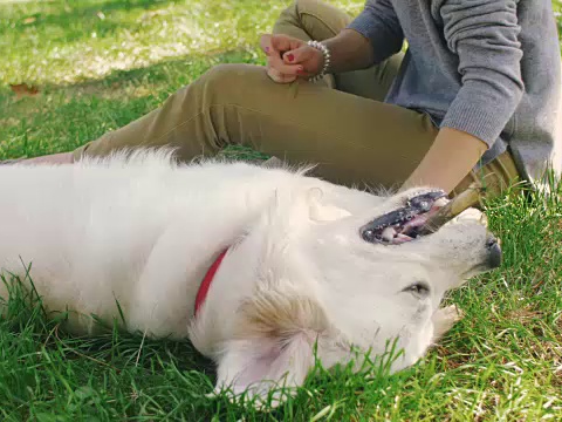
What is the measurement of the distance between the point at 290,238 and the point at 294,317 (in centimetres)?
25

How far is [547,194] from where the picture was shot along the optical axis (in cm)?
286

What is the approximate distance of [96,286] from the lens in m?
2.13

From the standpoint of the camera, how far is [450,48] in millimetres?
2665

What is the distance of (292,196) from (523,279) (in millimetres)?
937

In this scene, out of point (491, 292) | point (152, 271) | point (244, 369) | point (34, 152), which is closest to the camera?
point (244, 369)

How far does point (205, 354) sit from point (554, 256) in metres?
1.29

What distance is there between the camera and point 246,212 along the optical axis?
6.96 ft

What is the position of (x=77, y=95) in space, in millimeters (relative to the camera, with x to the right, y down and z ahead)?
(-1531, -869, 5666)

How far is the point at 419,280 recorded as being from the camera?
1973 mm

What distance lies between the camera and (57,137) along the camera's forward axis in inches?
175

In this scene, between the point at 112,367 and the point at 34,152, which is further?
the point at 34,152

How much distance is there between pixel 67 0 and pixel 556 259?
8.83 meters

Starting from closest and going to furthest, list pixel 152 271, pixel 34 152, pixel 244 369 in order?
pixel 244 369
pixel 152 271
pixel 34 152

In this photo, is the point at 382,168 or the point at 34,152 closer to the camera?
the point at 382,168

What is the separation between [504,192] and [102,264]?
156 centimetres

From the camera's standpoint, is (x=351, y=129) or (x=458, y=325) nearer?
(x=458, y=325)

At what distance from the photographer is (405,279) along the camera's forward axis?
1.95 meters

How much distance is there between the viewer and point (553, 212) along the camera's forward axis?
2785 millimetres

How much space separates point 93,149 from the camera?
3200 millimetres

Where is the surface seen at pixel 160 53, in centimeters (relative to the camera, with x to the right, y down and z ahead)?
(-105, -138, 661)

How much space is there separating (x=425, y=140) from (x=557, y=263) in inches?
25.7

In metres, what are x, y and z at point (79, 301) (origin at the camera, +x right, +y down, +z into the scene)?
(-0.59, 0.27, 2.20)
